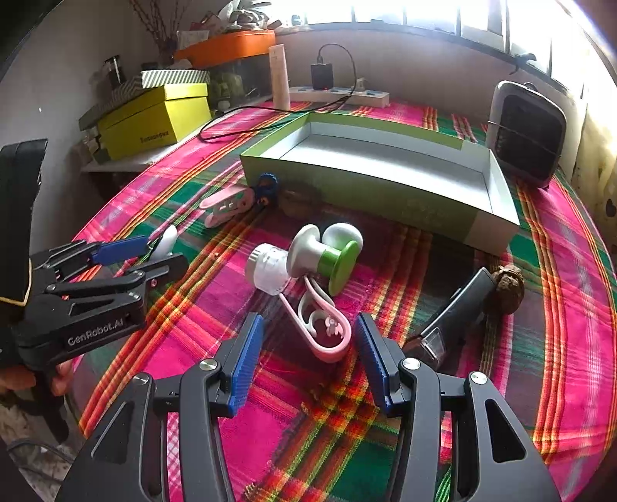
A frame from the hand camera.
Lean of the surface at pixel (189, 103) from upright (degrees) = 3
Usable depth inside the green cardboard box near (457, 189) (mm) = 34
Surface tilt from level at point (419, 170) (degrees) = 1
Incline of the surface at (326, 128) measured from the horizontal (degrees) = 84
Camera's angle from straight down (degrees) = 42
